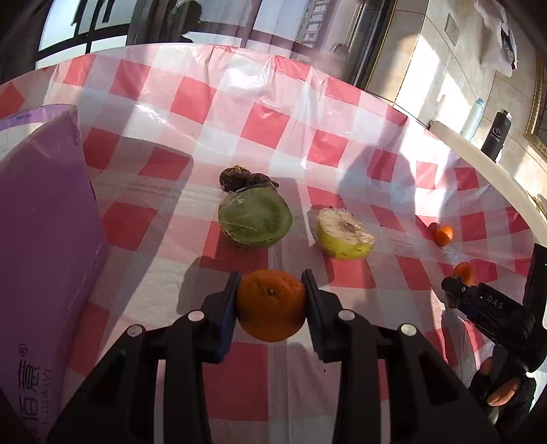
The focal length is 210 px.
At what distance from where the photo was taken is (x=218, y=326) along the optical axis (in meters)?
0.071

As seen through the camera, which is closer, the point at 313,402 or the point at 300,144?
the point at 313,402

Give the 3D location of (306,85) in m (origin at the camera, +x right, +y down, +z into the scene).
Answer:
(0.048, -0.198, 0.250)

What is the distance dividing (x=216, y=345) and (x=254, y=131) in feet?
0.924

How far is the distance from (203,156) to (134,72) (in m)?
0.176

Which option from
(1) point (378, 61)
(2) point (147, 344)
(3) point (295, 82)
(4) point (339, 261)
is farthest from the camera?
(1) point (378, 61)

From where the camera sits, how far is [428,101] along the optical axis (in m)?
0.407

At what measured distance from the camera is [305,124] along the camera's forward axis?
28.7 centimetres

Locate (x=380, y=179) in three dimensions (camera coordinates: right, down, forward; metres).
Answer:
(0.194, -0.082, 0.341)

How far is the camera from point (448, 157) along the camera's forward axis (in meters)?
0.316

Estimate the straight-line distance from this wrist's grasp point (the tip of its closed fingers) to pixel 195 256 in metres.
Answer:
0.074

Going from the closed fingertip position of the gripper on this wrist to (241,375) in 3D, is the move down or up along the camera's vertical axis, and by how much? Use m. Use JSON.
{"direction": "down", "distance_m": 0.060}

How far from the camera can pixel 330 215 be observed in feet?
0.688

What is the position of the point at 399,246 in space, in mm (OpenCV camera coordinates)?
(182, 31, 262)

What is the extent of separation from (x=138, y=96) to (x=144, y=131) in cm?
5.7

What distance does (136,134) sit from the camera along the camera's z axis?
0.763ft

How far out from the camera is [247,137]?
0.286 m

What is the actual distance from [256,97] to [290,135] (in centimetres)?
7.7

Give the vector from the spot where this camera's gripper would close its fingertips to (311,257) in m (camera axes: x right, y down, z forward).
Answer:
(0.038, -0.003, 0.071)

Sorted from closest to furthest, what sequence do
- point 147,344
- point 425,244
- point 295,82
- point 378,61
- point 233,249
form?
1. point 147,344
2. point 233,249
3. point 295,82
4. point 425,244
5. point 378,61

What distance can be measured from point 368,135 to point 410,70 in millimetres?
286

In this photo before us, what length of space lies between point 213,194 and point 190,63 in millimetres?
187

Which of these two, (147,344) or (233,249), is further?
(233,249)

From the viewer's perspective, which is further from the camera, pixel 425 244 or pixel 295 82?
pixel 425 244

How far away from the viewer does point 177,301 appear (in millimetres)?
133

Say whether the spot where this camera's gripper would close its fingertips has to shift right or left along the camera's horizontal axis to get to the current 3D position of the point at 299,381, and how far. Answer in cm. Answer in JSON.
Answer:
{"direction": "right", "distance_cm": 1.8}

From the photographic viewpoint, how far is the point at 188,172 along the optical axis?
251mm
